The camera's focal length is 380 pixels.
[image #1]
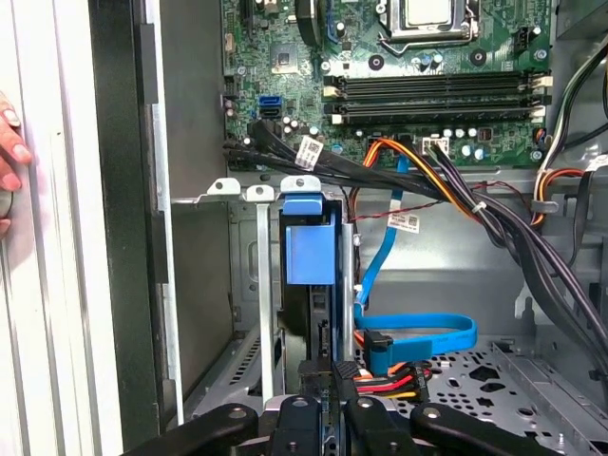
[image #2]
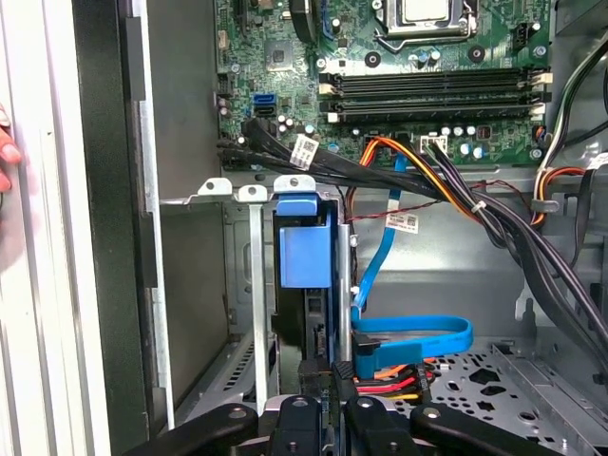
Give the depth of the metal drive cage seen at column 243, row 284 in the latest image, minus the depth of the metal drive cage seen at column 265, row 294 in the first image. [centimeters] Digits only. 15.2
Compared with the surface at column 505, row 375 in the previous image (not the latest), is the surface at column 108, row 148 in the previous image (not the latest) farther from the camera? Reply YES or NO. NO
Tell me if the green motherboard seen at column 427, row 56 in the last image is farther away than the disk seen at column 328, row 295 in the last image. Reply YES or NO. YES
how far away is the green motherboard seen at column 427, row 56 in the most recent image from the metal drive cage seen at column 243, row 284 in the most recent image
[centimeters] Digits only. 23.2
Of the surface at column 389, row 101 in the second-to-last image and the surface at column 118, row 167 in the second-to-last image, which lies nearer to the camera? surface at column 118, row 167 in the second-to-last image
